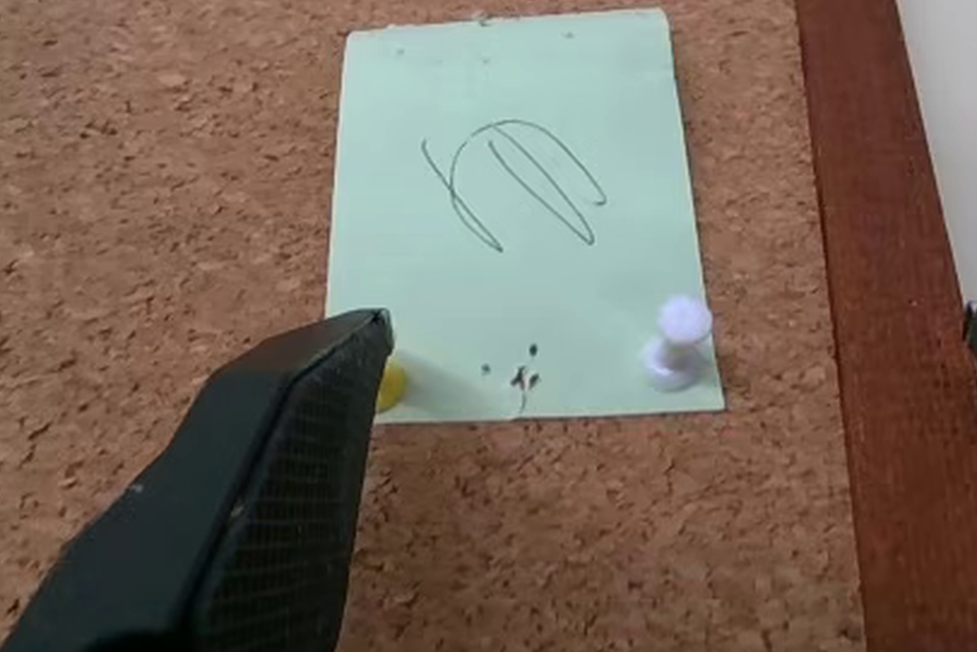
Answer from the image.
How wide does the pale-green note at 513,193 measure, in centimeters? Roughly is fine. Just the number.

5

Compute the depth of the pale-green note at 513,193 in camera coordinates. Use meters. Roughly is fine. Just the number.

0.13

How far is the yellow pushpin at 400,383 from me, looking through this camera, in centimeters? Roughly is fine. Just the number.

12

